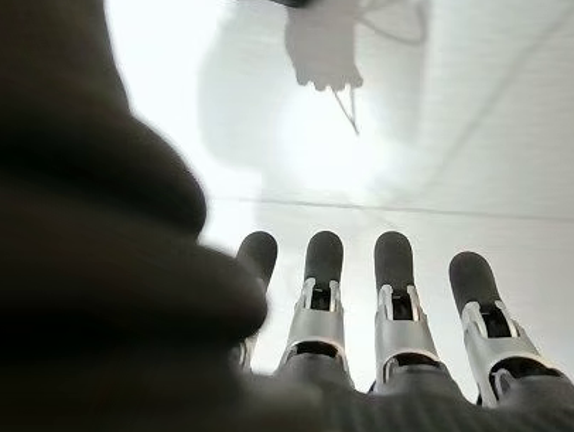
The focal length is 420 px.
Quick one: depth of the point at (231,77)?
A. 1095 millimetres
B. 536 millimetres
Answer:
B
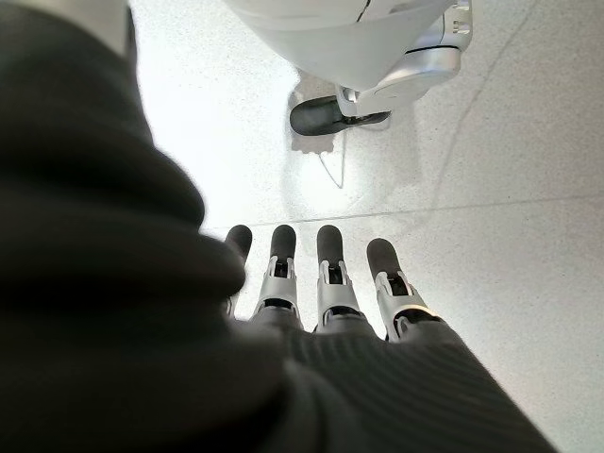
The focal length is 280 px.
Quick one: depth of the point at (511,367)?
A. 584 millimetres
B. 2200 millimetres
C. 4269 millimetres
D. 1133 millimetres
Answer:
A
